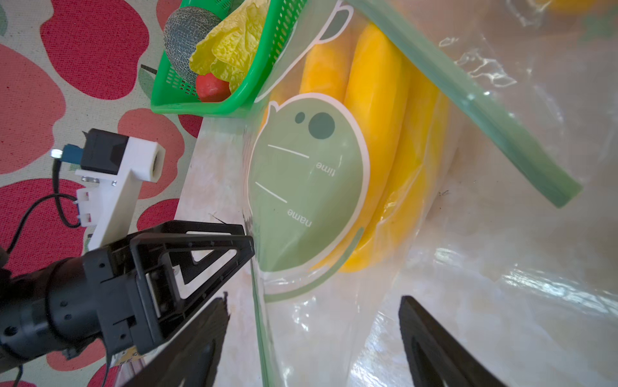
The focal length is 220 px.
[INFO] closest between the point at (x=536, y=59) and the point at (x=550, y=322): The point at (x=550, y=322).
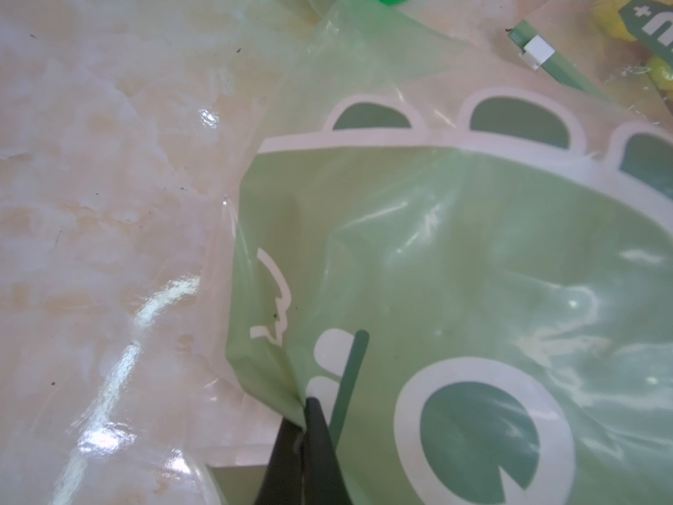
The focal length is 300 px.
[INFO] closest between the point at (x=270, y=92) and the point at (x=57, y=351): The point at (x=57, y=351).
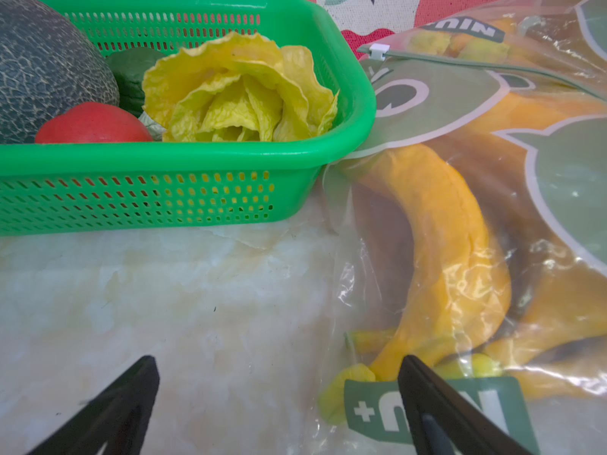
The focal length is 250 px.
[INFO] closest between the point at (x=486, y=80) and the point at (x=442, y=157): The point at (x=442, y=157).
